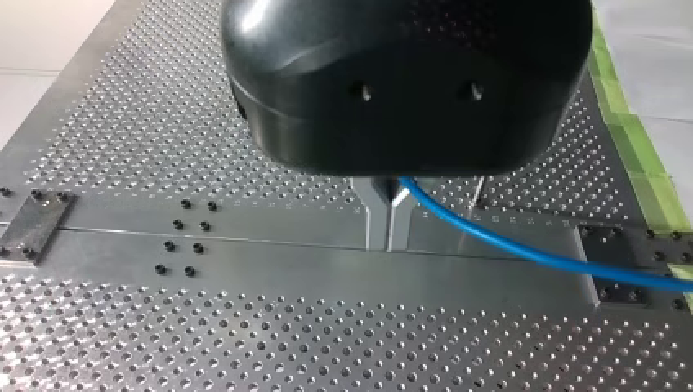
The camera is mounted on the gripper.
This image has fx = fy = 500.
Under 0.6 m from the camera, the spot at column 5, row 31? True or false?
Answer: False
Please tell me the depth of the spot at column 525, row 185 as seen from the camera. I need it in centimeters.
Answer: 60.7 cm
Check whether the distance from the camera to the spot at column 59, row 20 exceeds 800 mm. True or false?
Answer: True
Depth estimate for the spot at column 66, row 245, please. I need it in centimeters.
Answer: 53.2 cm
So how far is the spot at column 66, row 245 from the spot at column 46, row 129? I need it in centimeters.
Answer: 20.9 cm
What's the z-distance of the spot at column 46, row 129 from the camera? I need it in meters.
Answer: 0.651 m
